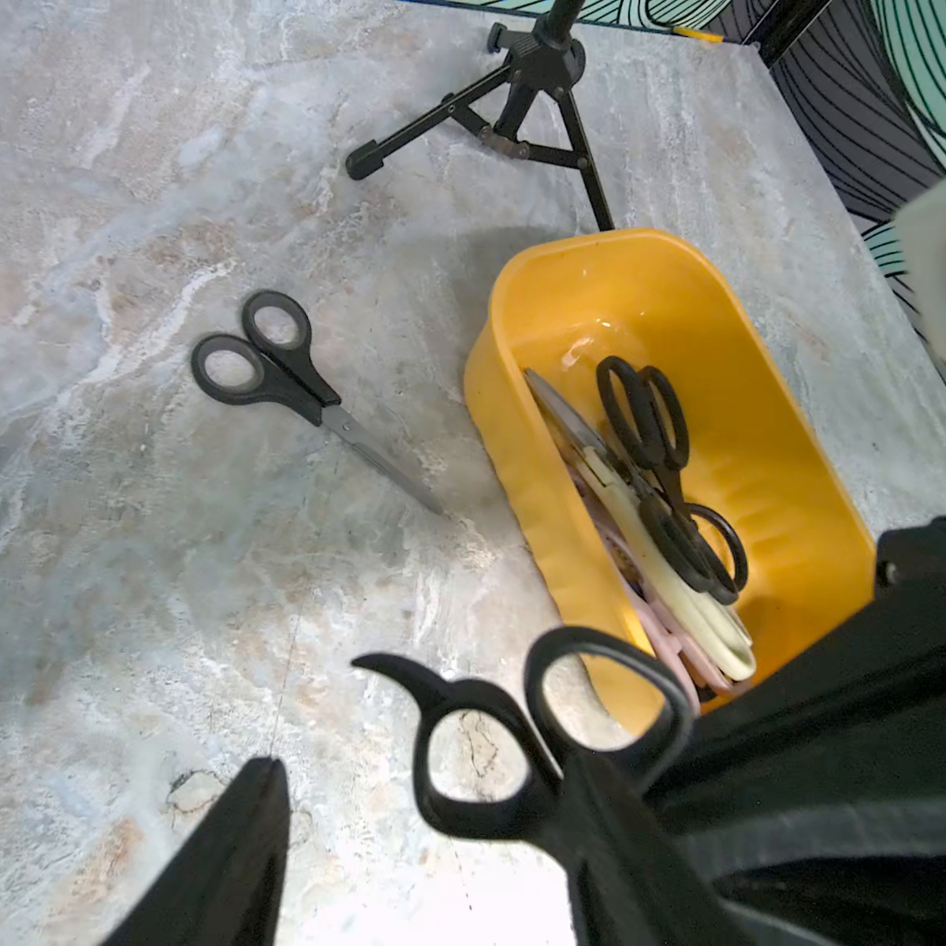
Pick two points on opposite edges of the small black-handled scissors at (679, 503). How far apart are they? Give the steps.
Actual size ~ 13.8 cm
Edge pixels: (615, 356), (724, 603)
Size in the image = sqrt((724 - 615)**2 + (603 - 356)**2) = 270 px
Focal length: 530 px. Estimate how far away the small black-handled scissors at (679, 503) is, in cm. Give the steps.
Distance = focal length * actual size / size in the image = 530 * 13.8 / 270 = 27.1 cm
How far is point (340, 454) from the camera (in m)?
0.265
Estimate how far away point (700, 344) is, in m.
0.316
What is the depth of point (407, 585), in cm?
25.5
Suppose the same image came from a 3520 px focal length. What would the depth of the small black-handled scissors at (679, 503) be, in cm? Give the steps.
Distance = focal length * actual size / size in the image = 3520 * 13.8 / 270 = 179.9 cm
